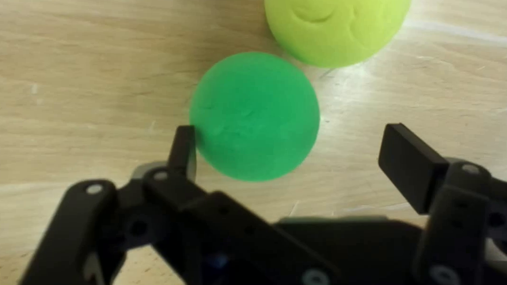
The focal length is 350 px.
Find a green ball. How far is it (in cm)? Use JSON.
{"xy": [255, 116], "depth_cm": 13.7}
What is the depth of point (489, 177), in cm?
10.8
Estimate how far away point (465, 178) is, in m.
0.107
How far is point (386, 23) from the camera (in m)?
0.133
